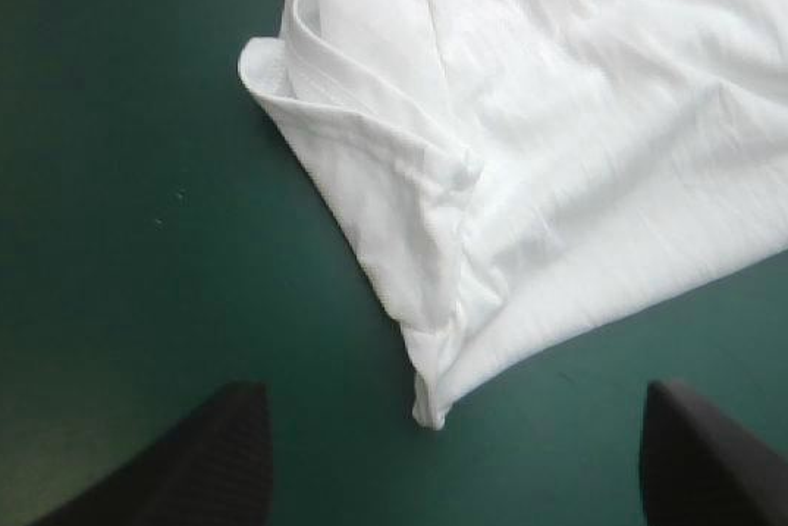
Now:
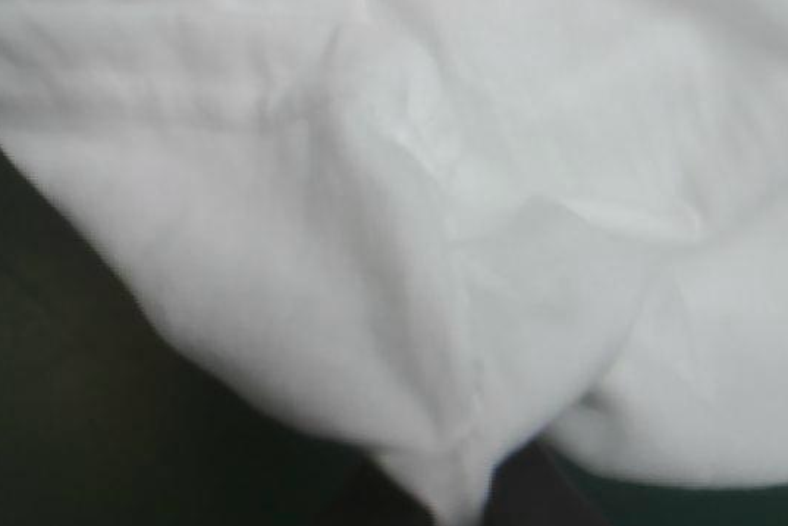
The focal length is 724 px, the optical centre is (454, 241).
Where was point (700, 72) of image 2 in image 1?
[629, 87]
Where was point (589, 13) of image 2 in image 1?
[567, 58]
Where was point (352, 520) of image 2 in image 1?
on the gripper
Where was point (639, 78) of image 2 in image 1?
[595, 88]
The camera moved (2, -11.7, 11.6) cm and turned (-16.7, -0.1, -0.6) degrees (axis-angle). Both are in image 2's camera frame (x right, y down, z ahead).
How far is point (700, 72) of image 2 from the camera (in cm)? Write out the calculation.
Match in image 1: (629, 87)
Lens distortion: small
Without the rotation = (629, 87) rotated by (16.7, 0.1, 0.6) degrees = (654, -153)
Disparity in y = -153 - 72 = -225 px
Pixels from centre = -153 - 241 = -394 px
Depth = (focal length · move down - pixels from centre · move ahead) / disparity = (724 · (-11.7) - (-394) · 11.6) / (-225) = (-8470.8 - (-4570.4)) / (-225) = -3900.4 / (-225) = 17.3 cm
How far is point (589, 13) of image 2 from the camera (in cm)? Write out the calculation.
Match in image 1: (567, 58)
Lens distortion: small
Without the rotation = (567, 58) rotated by (16.7, 0.1, 0.6) degrees = (586, -191)
Disparity in y = -191 - 13 = -204 px
Pixels from centre = -191 - 241 = -432 px
Depth = (focal length · move down - pixels from centre · move ahead) / disparity = (724 · (-11.7) - (-432) · 11.6) / (-204) = (-8470.8 - (-5011.2)) / (-204) = -3459.6 / (-204) = 17.0 cm
